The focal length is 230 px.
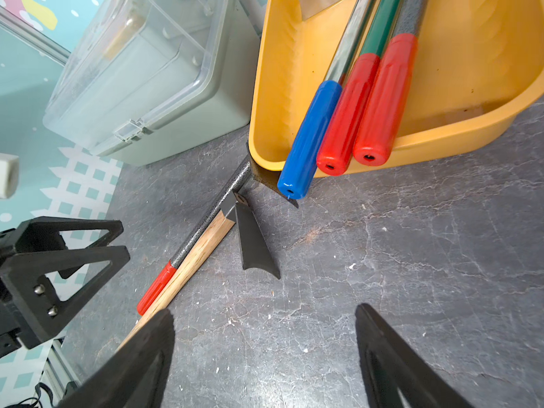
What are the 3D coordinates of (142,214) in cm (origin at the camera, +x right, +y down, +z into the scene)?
(-31.1, 2.3, 53.4)

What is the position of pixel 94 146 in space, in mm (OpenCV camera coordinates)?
(-393, -120, 484)

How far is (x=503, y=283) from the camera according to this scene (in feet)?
0.592

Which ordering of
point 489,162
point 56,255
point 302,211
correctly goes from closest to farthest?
point 56,255 < point 489,162 < point 302,211

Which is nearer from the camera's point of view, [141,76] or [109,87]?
[141,76]

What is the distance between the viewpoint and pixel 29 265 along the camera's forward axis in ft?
0.541

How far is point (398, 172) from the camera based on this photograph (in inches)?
9.52

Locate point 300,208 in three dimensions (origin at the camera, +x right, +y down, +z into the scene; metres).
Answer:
(0.036, 0.005, 0.296)

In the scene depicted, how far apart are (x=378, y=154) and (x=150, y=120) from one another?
0.361m

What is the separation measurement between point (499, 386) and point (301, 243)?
0.180 meters

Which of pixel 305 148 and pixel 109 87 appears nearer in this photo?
pixel 305 148

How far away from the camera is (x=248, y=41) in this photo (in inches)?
15.41

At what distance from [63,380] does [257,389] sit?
56.3 centimetres

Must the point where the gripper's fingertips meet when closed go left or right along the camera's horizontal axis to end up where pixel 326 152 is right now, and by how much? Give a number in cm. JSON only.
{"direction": "right", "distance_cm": 4.6}

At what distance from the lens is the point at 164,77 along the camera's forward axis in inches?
12.24

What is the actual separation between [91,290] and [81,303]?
0.039 ft

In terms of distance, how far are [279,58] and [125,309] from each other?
52.5 cm

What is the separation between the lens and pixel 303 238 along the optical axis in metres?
0.282

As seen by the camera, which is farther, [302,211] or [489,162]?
[302,211]

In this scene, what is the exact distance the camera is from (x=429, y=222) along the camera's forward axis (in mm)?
216

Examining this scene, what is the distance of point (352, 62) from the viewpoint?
0.764 ft

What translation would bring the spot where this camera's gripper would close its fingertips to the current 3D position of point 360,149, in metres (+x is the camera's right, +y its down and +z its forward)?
(0.067, -0.085, 0.069)

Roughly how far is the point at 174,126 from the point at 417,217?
1.232 ft

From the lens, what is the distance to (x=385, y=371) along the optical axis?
78mm

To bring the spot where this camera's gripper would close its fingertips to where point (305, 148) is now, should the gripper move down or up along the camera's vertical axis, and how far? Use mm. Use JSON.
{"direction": "up", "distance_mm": 92}

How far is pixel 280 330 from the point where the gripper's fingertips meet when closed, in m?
0.191

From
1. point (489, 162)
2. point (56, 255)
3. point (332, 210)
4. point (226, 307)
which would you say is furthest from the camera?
point (226, 307)
